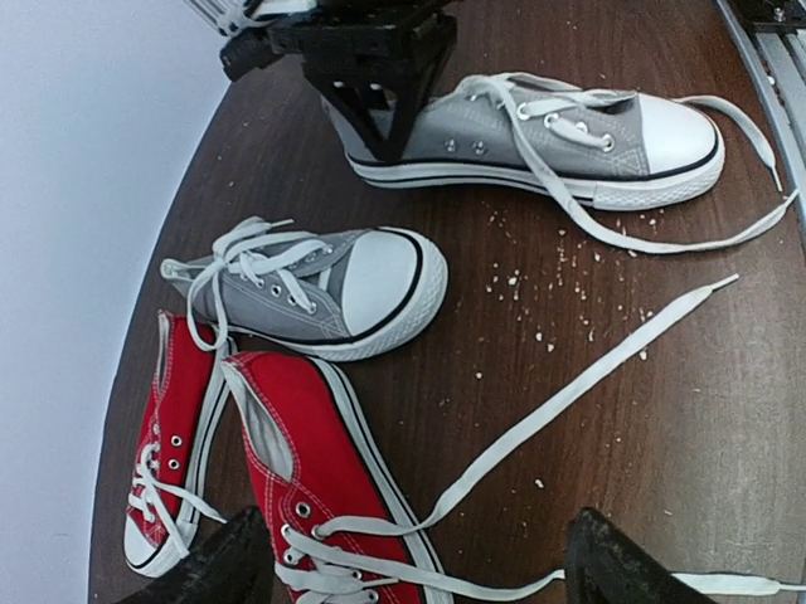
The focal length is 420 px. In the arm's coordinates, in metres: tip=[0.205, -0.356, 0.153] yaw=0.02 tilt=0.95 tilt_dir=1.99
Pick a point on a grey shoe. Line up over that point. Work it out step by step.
Grey shoe: at (340, 296)
Going straight down, the gripper lands at: (540, 508)
Error right in the image ≈ -0.101 m
Error up in the image ≈ 0.127 m
Image right, in the arm's axes = (cos(yaw), sin(yaw)) = (cos(0.02), sin(0.02)) = (1.000, 0.020)
Image up, in the arm's axes = (-sin(yaw), cos(yaw)) = (-0.020, 1.000)
Move = error right * image right + error up * image up = -0.101 * (1.000, 0.020) + 0.127 * (-0.020, 1.000) = (-0.104, 0.125) m
New position = tip + move = (0.205, -0.356) + (-0.104, 0.125) = (0.101, -0.231) m
Distance to move = sqrt((-0.104)^2 + 0.125^2) = 0.163 m
Lined up before moving (within 0.02 m)? 0.163 >= 0.02, so no
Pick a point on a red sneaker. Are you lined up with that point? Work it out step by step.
Red sneaker: at (189, 389)
Going straight down, the gripper lands at: (540, 508)
Error right in the image ≈ -0.253 m
Error up in the image ≈ 0.079 m
Image right, in the arm's axes = (cos(yaw), sin(yaw)) = (cos(0.02), sin(0.02)) = (1.000, 0.020)
Image up, in the arm's axes = (-sin(yaw), cos(yaw)) = (-0.020, 1.000)
Move = error right * image right + error up * image up = -0.253 * (1.000, 0.020) + 0.079 * (-0.020, 1.000) = (-0.255, 0.074) m
New position = tip + move = (0.205, -0.356) + (-0.255, 0.074) = (-0.050, -0.282) m
Distance to move = sqrt((-0.255)^2 + 0.074^2) = 0.266 m
Lined up (within 0.02 m)? 0.266 >= 0.02, so no
